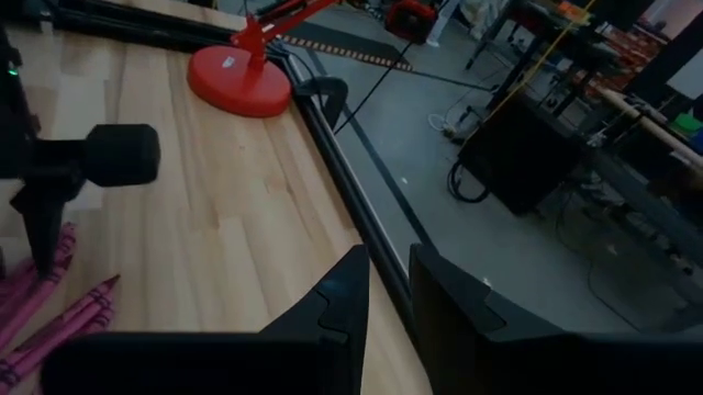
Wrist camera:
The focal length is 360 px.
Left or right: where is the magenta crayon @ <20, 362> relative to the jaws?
The magenta crayon @ <20, 362> is positioned to the gripper's left.
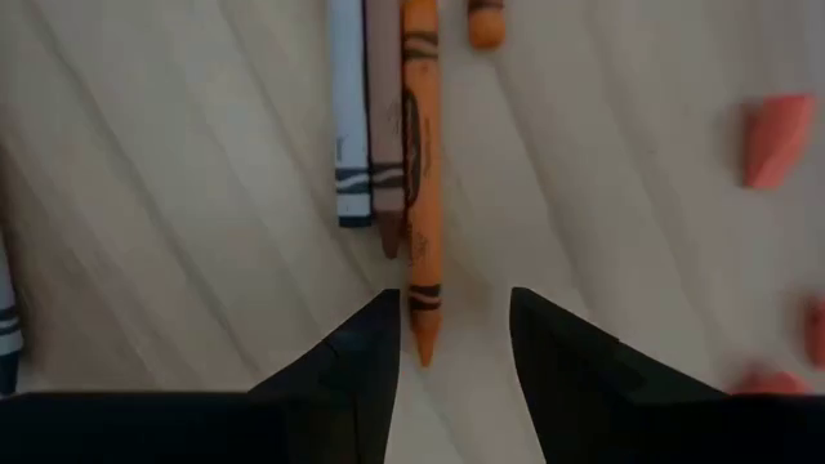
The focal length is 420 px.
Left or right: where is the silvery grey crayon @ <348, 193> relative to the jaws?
The silvery grey crayon @ <348, 193> is positioned to the gripper's left.
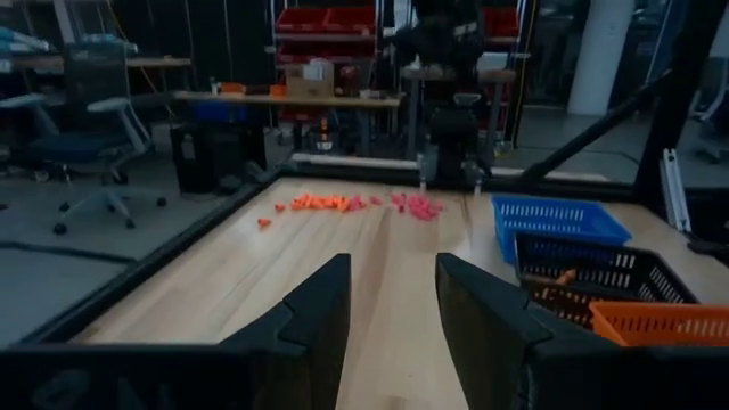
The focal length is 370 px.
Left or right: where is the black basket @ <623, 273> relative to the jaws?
The black basket is positioned to the gripper's right.
